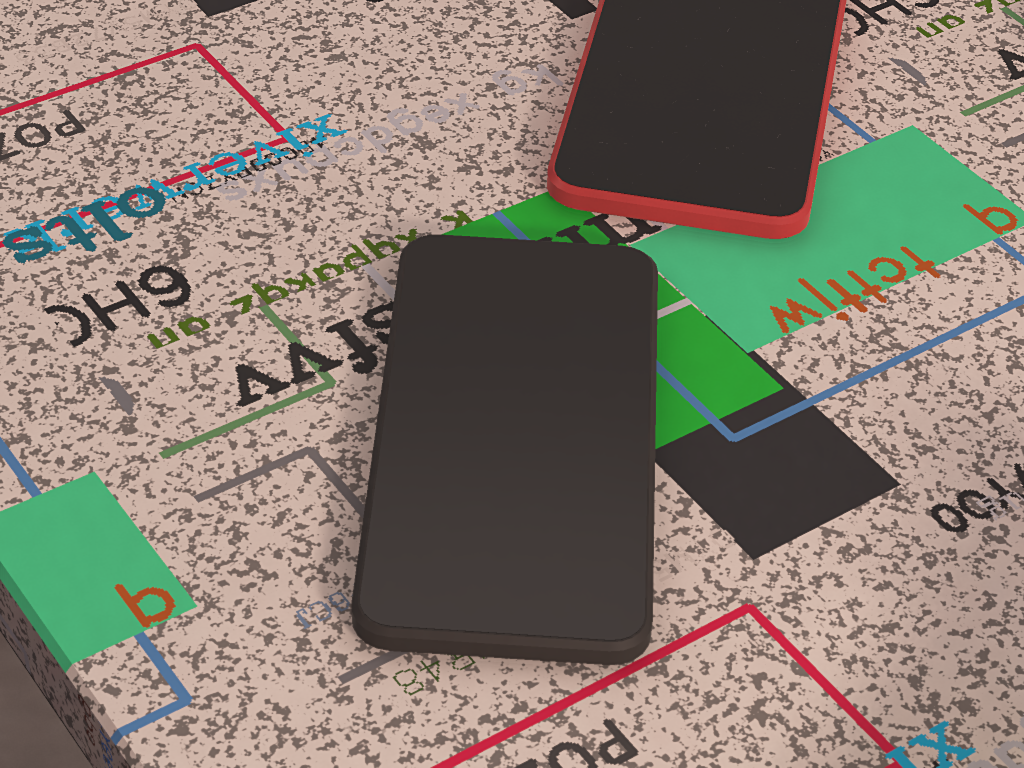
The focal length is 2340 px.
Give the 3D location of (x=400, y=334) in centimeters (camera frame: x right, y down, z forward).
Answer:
(-3.0, -1.3, 62.3)

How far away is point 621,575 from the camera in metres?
0.563

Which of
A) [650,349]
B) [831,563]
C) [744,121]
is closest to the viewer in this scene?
[831,563]

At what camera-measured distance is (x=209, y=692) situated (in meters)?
0.543

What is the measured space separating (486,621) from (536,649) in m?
0.014

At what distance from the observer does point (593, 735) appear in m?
0.537

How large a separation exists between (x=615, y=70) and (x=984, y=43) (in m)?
0.124

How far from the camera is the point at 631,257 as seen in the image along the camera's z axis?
2.131 feet

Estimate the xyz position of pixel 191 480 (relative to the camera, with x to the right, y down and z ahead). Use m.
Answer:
(-0.081, 0.024, 0.592)

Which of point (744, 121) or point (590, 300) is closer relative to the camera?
point (590, 300)

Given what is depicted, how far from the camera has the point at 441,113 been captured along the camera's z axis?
70.9cm

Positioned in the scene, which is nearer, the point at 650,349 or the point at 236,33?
the point at 650,349

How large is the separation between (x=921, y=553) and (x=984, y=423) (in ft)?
0.172

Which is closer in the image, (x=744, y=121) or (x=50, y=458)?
(x=50, y=458)

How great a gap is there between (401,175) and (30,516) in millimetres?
166

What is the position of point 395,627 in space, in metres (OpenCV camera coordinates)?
(-0.027, 0.057, 0.548)

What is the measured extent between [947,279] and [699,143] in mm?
84

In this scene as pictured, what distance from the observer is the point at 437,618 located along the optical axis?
551 millimetres

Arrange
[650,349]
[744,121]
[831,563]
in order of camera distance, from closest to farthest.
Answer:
[831,563] < [650,349] < [744,121]

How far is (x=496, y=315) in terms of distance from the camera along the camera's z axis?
24.80 inches

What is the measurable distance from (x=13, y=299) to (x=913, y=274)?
0.251 metres

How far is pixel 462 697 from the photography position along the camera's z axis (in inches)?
21.42

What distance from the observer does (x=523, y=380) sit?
24.07 inches
